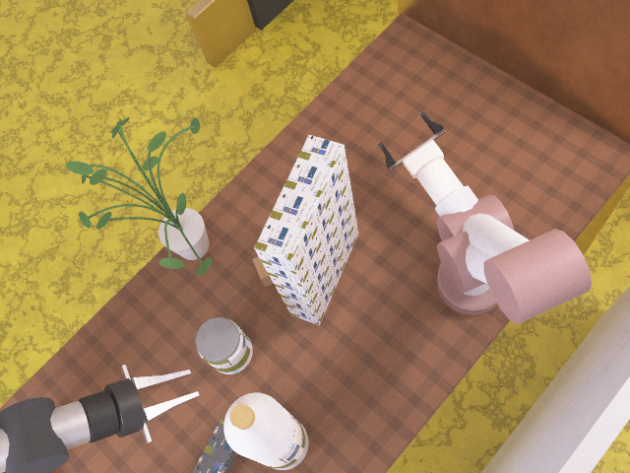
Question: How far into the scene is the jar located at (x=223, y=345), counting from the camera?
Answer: 107.1 cm

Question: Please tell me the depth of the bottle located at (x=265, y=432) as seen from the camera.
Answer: 84.5 cm

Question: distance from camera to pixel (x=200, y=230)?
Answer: 119.4 cm

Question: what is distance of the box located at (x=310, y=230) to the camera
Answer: 92.1 cm

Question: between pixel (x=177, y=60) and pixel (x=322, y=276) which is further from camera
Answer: pixel (x=177, y=60)

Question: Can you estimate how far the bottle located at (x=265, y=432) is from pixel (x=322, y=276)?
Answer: 30.9 cm

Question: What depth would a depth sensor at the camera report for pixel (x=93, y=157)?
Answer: 234.8 cm

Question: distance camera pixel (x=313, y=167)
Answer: 93.6 cm

